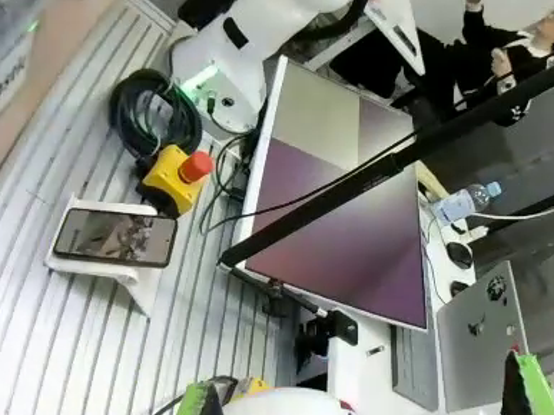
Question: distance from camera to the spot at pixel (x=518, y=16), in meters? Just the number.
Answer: 3.295

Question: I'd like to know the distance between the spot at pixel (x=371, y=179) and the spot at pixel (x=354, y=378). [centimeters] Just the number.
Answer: 36.7

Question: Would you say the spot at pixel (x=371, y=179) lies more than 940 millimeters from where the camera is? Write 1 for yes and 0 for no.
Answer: 0

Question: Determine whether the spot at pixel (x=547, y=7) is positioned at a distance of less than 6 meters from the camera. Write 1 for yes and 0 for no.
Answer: 1

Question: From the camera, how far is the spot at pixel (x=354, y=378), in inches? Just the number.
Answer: 30.0

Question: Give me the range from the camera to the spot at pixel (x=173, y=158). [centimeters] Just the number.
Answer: 76.2

